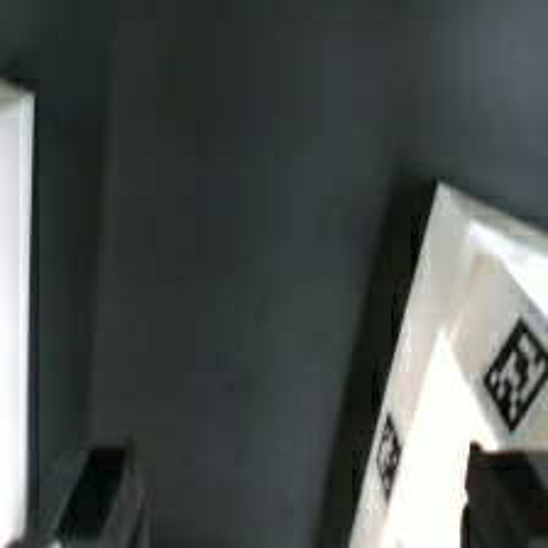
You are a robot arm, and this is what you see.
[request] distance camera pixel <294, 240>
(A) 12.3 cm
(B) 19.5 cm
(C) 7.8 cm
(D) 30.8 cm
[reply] (B) 19.5 cm
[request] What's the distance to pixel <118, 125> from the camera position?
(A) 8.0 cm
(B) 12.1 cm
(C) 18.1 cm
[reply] (C) 18.1 cm
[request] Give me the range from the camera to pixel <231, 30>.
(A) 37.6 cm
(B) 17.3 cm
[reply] (B) 17.3 cm
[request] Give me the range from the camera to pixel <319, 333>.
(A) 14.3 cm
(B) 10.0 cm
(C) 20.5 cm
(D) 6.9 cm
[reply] (C) 20.5 cm
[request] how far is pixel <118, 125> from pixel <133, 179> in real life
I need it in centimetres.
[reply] 1.5 cm.
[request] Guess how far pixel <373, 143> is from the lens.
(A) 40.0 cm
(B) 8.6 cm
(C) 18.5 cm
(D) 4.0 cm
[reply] (C) 18.5 cm
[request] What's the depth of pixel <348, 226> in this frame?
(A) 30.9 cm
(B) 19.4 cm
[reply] (B) 19.4 cm
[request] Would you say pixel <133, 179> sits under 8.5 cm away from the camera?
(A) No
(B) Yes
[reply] (A) No
